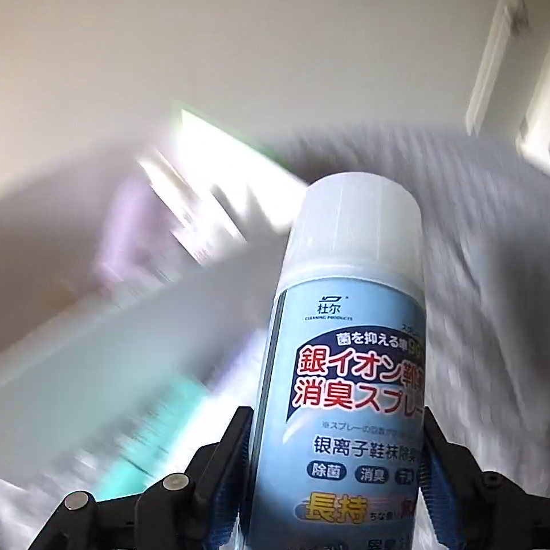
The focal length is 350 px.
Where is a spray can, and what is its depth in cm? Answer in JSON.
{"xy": [334, 452], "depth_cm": 8.0}
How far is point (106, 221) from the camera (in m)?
0.303
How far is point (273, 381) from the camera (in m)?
0.096
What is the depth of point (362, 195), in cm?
12.4
